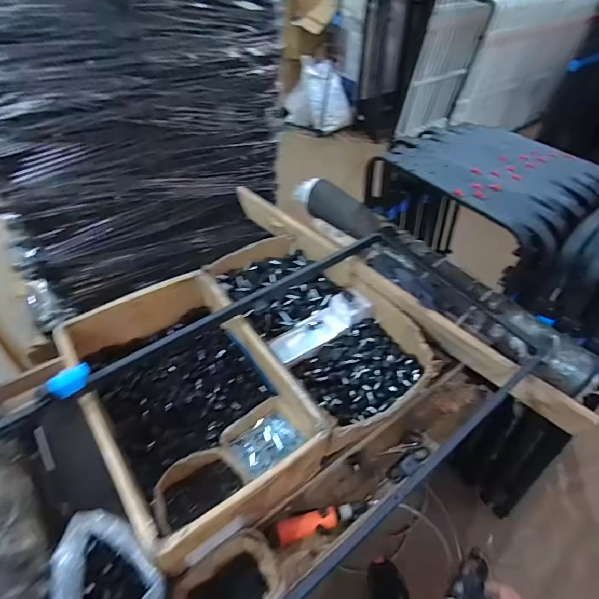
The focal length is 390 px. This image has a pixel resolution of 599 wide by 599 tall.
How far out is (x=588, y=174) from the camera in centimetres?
103.1

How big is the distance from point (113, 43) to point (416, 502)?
1.748 meters

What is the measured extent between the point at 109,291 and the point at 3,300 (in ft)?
2.398

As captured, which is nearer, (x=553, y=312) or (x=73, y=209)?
(x=553, y=312)

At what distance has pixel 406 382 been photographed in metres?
0.895

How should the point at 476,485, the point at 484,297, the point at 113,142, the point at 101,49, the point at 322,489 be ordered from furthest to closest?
1. the point at 476,485
2. the point at 113,142
3. the point at 101,49
4. the point at 484,297
5. the point at 322,489

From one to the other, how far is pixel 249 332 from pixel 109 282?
39.95 inches

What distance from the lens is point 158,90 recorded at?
1.262m

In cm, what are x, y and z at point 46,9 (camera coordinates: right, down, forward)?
(-66.0, -76.0, 103.2)

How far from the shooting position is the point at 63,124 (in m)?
1.187

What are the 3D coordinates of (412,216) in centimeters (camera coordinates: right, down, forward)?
(41.6, -30.4, 144.7)

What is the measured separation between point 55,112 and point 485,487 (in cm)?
185.9

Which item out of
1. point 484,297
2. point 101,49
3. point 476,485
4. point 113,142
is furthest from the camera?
point 476,485

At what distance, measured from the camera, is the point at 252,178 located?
1.655 metres

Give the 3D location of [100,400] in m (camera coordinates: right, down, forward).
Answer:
(-0.435, 0.223, 0.865)

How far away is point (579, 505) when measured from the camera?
1.445 meters

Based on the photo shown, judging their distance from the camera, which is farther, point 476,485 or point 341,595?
point 476,485

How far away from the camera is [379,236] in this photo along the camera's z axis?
107.7cm

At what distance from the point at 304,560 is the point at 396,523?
659 millimetres

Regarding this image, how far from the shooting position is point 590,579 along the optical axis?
3.985ft

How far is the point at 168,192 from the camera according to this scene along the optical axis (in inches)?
59.20

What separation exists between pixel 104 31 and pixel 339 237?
88.1 centimetres

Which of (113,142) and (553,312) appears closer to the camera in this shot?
(553,312)
